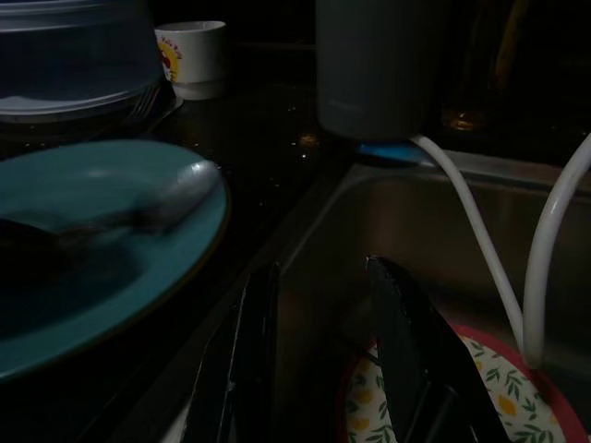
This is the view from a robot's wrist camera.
(1) From where the camera stands, is the spot at pixel (264, 323) or the spot at pixel (215, 98) closer?
Solution: the spot at pixel (264, 323)
(2) Check if the spot at pixel (186, 173) is closer to camera than the spot at pixel (532, 250).
Solution: no
(3) Let me know the depth of the spot at pixel (168, 58).
Solution: 44.5 cm
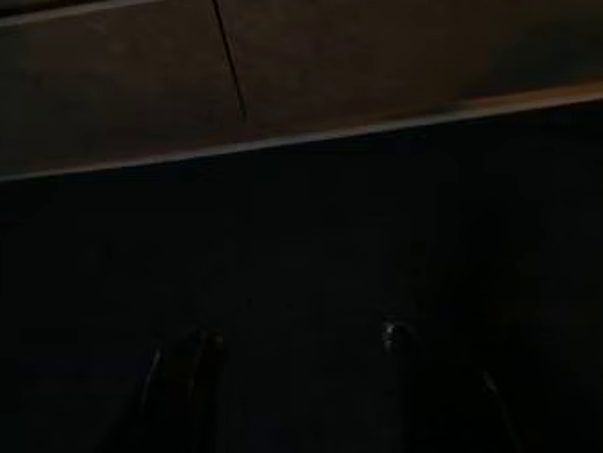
(4) From where the camera stands, is the spot at pixel (583, 341) or the spot at pixel (38, 116) closer?
Solution: the spot at pixel (38, 116)
(5) Check if the spot at pixel (303, 339) is closer to camera than the spot at pixel (381, 75).
Solution: no
(6) Let me know the depth of the spot at pixel (312, 69).
Solution: 55.2 cm
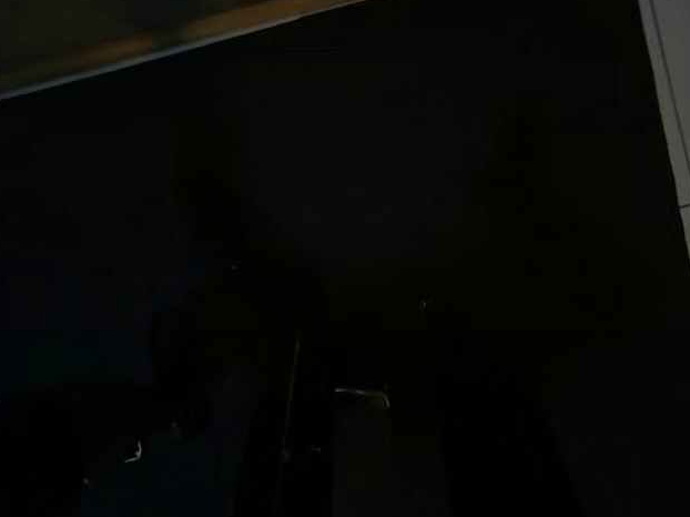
(7) Let me know the depth of the spot at pixel (175, 477).
Solution: 67.0 cm
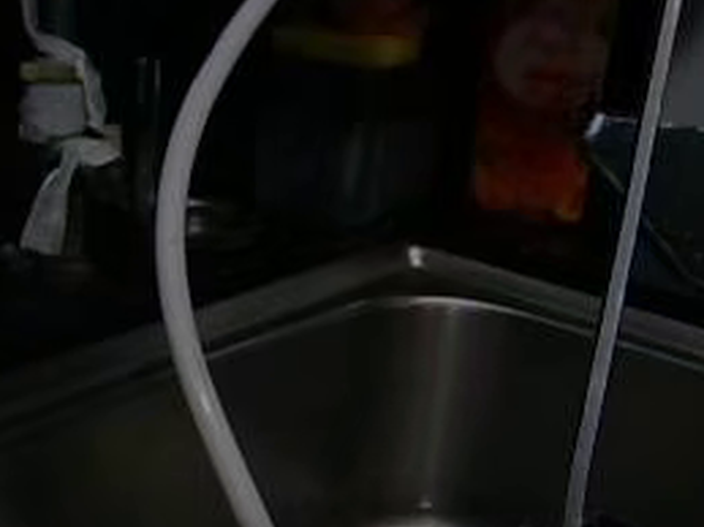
(8) Let me know the depth of the spot at pixel (115, 338).
Solution: 55.2 cm
